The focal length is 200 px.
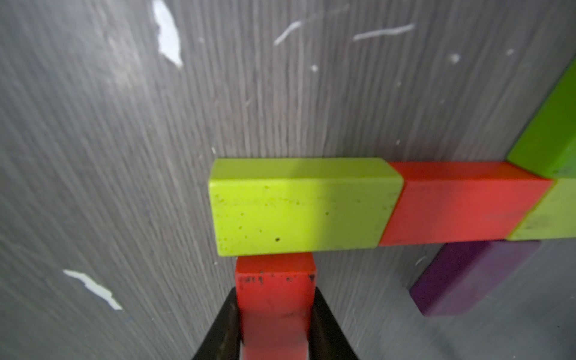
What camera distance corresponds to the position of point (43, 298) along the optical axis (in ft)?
0.303

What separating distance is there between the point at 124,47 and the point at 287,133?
0.047 metres

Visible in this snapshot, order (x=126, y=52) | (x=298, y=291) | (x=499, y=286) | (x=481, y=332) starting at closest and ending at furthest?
(x=126, y=52)
(x=298, y=291)
(x=499, y=286)
(x=481, y=332)

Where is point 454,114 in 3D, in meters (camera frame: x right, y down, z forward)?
(0.058, -0.021, 0.067)

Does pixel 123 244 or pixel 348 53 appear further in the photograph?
pixel 123 244

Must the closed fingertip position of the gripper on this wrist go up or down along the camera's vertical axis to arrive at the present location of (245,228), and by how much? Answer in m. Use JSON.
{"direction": "up", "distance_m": 0.037}

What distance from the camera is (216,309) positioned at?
110 millimetres

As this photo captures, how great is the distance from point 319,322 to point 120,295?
0.094 meters

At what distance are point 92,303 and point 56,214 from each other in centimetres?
5.3

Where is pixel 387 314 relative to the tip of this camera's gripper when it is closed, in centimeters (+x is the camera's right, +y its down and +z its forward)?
(7.0, 3.0, 3.6)

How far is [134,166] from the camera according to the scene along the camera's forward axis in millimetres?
65

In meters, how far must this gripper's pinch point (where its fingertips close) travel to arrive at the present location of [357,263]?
0.041

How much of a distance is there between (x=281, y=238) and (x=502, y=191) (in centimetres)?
7.5

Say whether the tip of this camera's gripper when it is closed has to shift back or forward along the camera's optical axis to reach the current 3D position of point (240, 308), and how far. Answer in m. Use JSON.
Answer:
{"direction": "back", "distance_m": 0.020}

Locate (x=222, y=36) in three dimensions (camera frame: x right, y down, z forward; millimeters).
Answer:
(-14, -34, 50)

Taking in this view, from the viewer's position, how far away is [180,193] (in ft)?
0.236

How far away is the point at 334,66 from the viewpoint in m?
0.056

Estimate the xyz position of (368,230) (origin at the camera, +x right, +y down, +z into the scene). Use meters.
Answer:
(0.031, 0.016, 0.069)

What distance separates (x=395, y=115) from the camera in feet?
0.213

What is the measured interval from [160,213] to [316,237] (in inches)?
2.26

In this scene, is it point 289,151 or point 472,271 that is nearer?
point 289,151

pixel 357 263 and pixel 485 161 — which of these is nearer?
pixel 485 161

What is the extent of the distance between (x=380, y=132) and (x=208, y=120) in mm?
56

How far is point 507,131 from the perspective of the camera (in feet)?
0.235

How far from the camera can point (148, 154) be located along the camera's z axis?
64 millimetres

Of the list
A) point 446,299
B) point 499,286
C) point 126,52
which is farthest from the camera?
point 499,286

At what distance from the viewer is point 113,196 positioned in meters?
0.070
